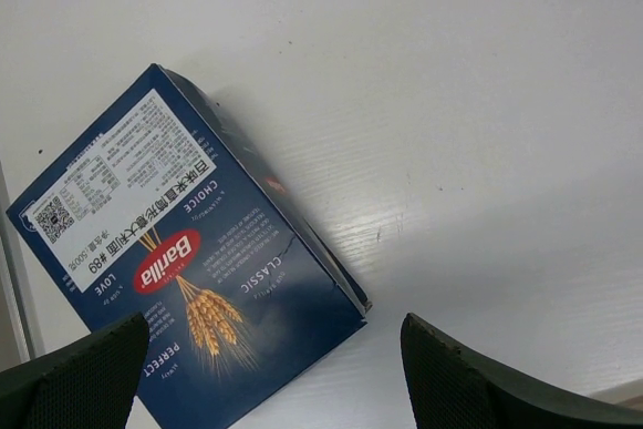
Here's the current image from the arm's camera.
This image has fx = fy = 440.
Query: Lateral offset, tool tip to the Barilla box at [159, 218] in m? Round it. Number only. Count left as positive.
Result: 0.07
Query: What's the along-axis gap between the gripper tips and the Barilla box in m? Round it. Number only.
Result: 0.10
